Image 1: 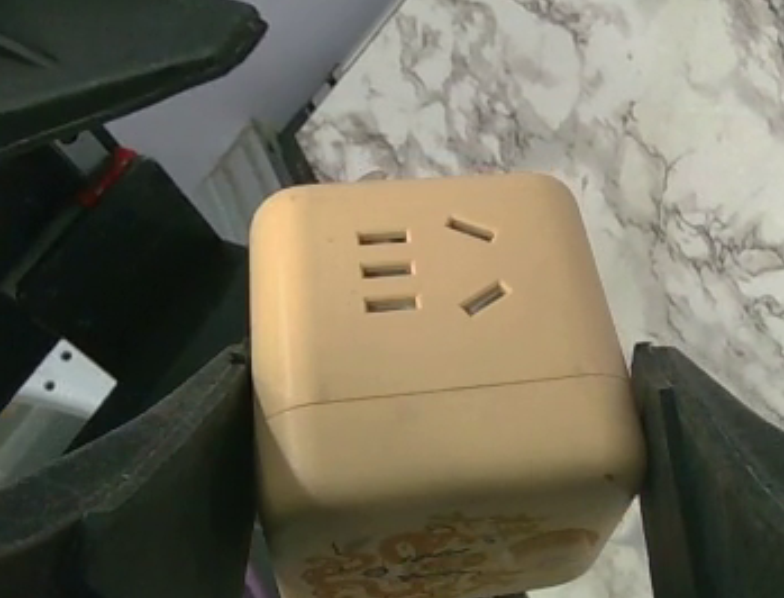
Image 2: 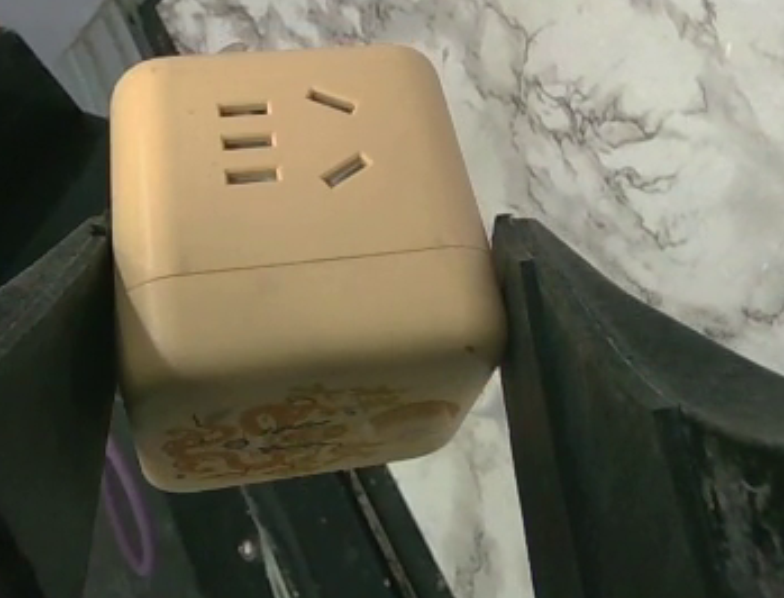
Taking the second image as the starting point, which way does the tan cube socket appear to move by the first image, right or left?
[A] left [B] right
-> B
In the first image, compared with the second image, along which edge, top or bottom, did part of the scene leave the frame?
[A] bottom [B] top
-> A
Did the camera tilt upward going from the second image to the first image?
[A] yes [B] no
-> A
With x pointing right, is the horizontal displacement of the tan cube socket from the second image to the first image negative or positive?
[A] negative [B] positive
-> B
